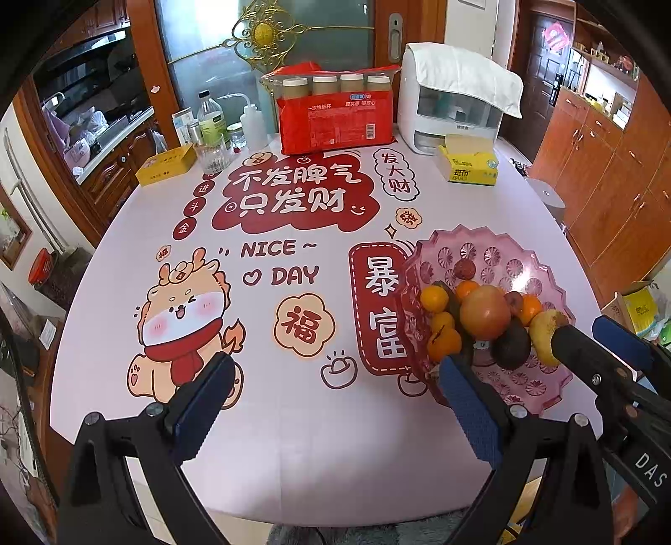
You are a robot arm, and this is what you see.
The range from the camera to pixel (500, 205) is 18.2 inches.
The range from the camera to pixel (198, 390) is 3.1 inches.
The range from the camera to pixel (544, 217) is 17.6 inches.
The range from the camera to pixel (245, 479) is 8.8 inches.
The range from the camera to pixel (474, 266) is 12.8 inches.
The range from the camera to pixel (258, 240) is 16.5 inches.
